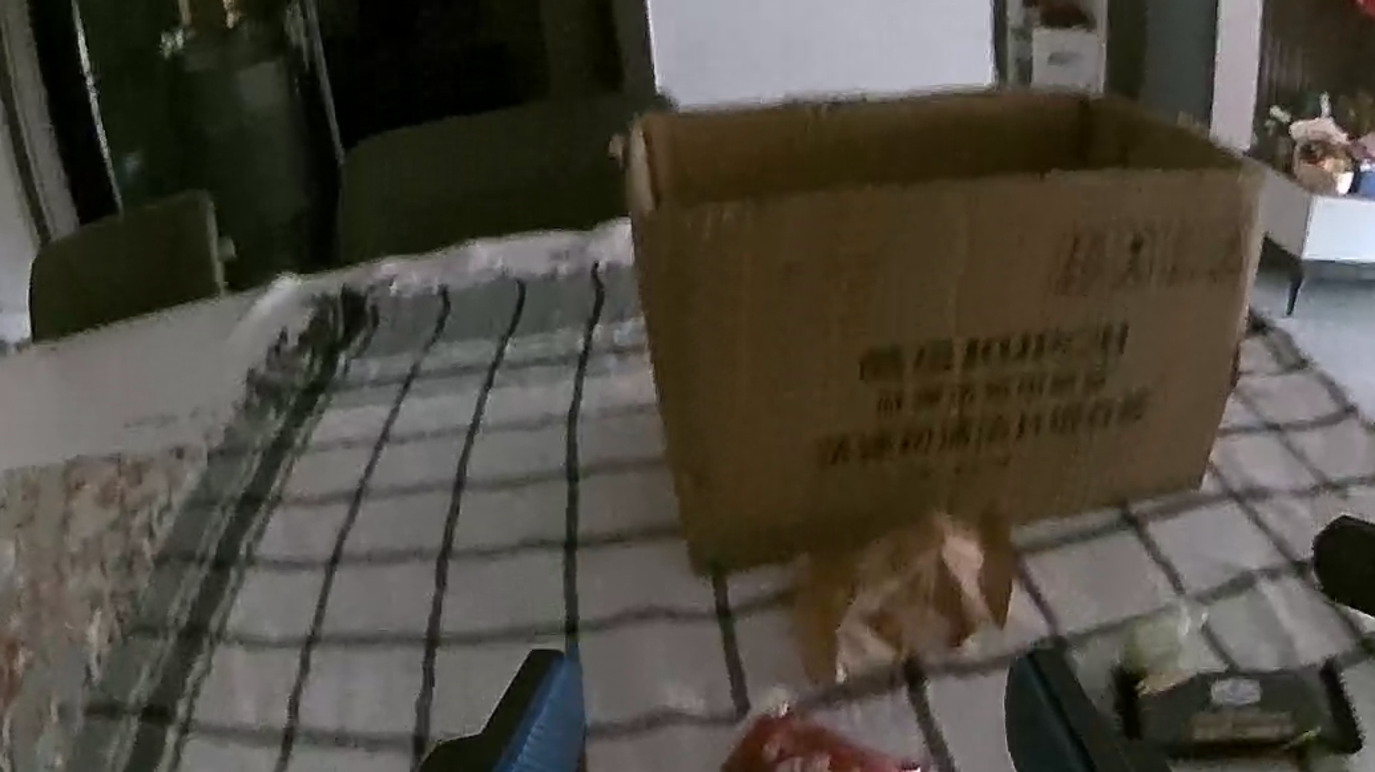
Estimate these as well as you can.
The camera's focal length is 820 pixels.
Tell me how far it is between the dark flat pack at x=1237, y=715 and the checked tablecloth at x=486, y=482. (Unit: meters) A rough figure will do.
It comes to 0.34m.
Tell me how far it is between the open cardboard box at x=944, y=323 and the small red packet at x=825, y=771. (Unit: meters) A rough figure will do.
It comes to 0.15m.
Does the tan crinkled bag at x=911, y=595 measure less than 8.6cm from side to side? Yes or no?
Yes
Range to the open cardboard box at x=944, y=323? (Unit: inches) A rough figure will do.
The depth is 10in.
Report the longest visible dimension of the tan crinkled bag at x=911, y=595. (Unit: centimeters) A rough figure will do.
Maybe 8cm.
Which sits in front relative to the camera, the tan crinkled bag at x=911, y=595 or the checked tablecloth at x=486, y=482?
The tan crinkled bag, I think.
